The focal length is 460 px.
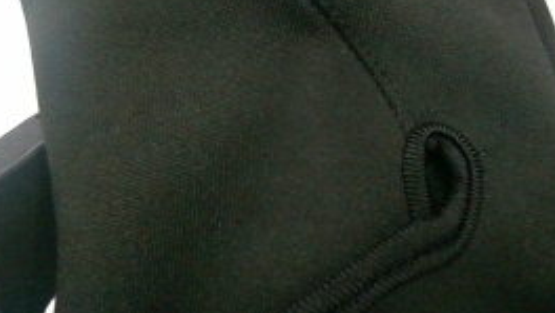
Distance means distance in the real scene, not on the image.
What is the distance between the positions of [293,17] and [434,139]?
0.099ft

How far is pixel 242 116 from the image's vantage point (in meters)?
0.07

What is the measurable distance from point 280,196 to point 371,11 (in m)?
0.03

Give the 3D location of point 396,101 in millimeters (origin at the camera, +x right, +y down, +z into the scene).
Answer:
(19, -9, 71)

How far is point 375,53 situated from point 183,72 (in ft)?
0.10

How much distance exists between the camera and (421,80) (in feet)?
0.23

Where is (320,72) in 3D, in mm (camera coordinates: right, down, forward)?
(7, -14, 74)

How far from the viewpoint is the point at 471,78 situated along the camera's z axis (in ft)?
0.23

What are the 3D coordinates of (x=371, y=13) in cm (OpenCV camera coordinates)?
(1.5, -2.3, 7.2)

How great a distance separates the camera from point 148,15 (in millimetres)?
76

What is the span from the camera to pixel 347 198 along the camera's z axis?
0.222 feet

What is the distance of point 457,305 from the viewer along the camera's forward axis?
0.07 metres

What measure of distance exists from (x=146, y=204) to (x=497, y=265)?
0.05 meters

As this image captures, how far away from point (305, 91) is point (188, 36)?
0.02m

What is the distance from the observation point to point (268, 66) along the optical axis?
0.07 m

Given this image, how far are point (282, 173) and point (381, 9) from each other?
3.1cm

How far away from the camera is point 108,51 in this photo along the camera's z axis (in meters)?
0.08

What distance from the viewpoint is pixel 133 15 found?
0.08m
